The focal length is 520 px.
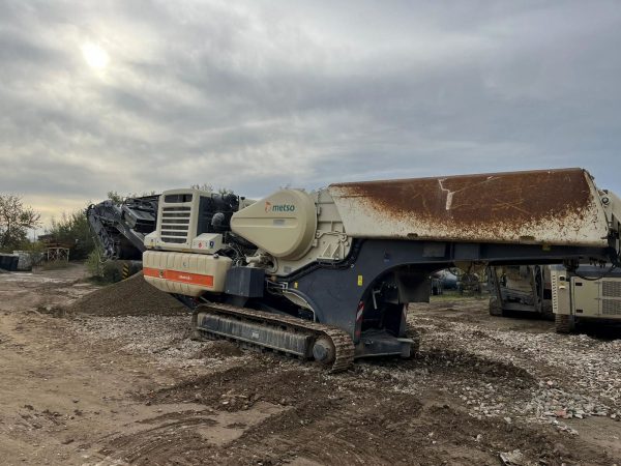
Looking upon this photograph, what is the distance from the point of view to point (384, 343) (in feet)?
25.1

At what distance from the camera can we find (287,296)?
8375 mm

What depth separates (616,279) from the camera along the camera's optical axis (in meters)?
11.4

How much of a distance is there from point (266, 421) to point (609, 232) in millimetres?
3991

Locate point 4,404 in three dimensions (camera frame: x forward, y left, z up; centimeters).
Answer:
(550, 326, -182)

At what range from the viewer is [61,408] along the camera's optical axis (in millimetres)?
5508

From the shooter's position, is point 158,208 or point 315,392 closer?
point 315,392

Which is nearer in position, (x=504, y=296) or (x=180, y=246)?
(x=180, y=246)

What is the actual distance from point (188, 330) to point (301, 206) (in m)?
4.12

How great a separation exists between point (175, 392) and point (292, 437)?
196 cm

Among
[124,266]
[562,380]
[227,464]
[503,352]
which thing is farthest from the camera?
[124,266]

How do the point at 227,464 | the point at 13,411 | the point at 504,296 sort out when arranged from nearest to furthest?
the point at 227,464 < the point at 13,411 < the point at 504,296

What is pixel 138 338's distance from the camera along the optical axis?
380 inches

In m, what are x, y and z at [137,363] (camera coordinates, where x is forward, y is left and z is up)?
(7.66, 2.57, -1.94)

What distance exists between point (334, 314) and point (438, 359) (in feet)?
6.52

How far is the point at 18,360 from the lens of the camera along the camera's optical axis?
766cm

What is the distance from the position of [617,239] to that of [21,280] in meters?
26.1

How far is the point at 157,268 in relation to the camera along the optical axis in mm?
9898

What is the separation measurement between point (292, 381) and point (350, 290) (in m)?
1.63

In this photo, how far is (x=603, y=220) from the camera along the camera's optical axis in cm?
529

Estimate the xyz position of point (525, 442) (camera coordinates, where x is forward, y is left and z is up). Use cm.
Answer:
(470, -195, -191)

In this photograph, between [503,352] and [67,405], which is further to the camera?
[503,352]

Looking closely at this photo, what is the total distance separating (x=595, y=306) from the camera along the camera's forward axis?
11570mm
